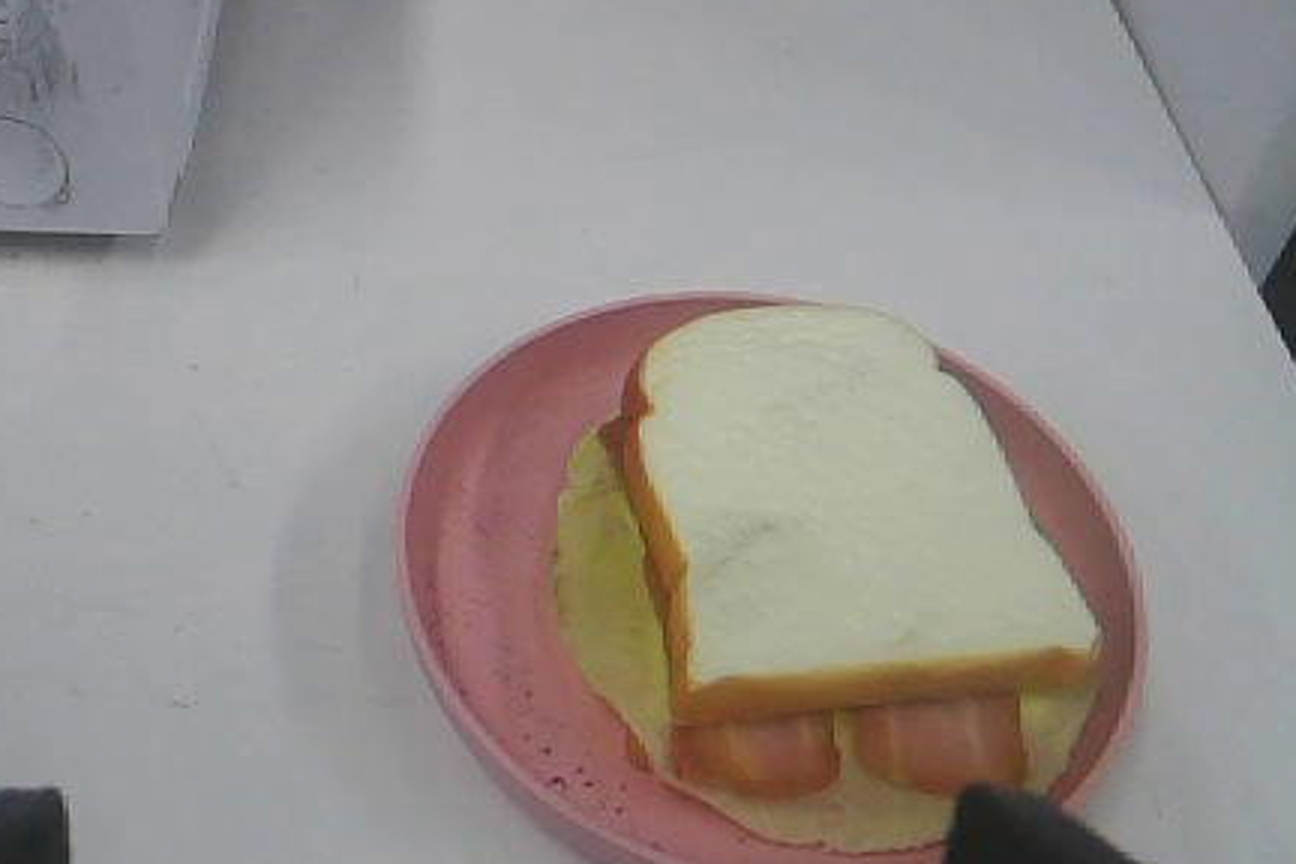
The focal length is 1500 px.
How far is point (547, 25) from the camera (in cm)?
63.7
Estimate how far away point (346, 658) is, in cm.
42.6
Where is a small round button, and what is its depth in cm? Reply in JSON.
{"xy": [7, 160], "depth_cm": 48.8}
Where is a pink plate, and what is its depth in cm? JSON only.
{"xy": [487, 475], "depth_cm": 45.5}
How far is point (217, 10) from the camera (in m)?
0.59
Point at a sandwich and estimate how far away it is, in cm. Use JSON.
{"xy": [820, 607], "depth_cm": 37.9}
